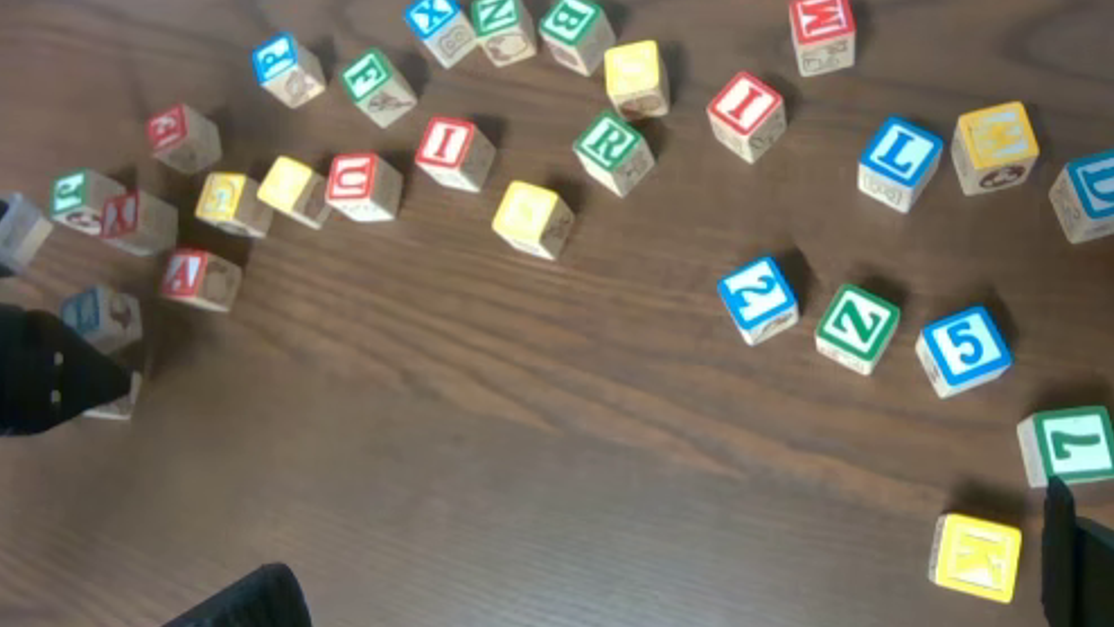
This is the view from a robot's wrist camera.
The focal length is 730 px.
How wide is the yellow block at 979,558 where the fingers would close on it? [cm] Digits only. 3.4
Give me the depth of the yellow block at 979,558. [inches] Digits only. 12.0
